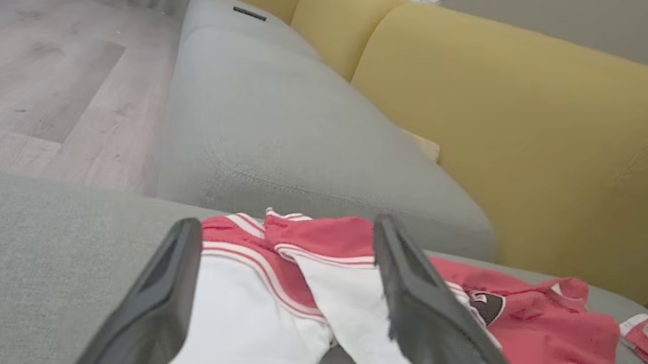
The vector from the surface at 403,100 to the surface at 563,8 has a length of 51.0 centimeters.
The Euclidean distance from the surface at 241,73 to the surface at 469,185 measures 55.3 centimeters.
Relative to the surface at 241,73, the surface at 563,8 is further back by 32.9 centimeters.
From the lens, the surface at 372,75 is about 153.8 centimeters away.
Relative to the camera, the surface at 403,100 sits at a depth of 131.3 centimeters.
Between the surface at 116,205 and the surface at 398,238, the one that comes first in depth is the surface at 398,238.
